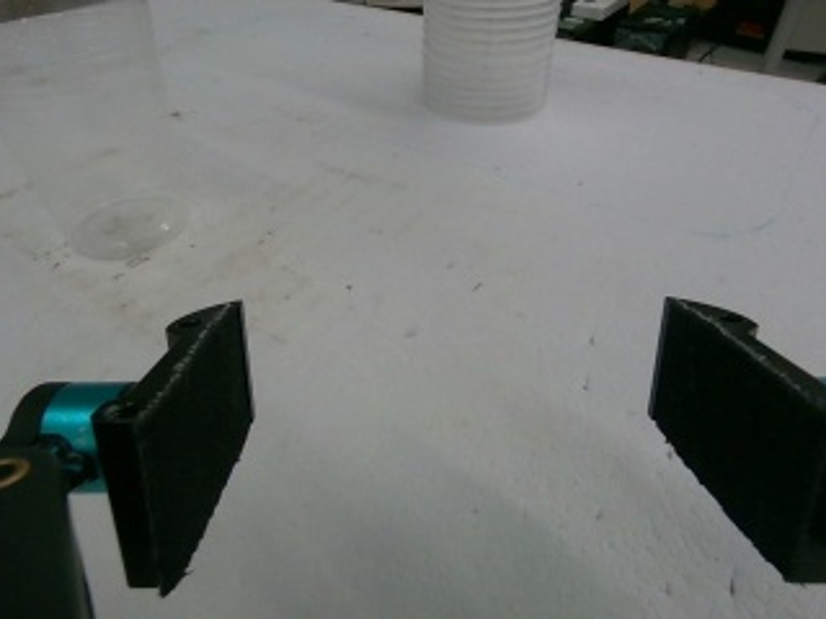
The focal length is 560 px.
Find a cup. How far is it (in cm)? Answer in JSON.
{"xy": [55, 58], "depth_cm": 16.3}
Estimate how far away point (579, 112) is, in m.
0.306
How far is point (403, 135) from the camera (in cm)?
28.9
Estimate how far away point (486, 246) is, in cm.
21.2
